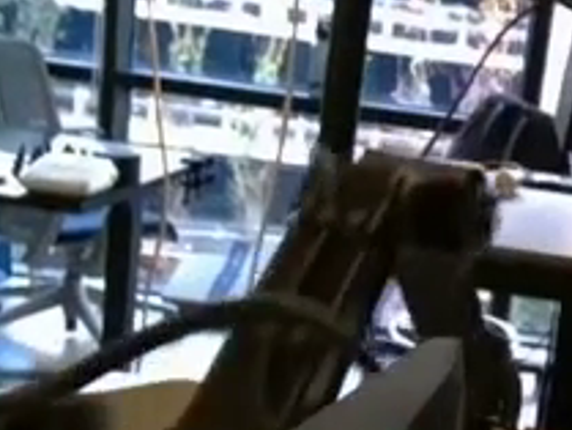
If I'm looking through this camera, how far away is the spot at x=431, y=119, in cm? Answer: 348 cm
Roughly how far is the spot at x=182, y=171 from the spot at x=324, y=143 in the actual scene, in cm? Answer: 143 cm
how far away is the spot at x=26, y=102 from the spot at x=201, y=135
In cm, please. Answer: 81 cm
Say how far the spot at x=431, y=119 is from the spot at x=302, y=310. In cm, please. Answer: 321 cm
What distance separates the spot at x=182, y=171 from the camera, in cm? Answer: 253 cm
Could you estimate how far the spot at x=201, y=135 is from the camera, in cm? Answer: 375 cm
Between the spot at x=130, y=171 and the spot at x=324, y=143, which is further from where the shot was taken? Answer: the spot at x=130, y=171
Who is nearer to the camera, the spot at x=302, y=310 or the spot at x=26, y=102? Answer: the spot at x=302, y=310
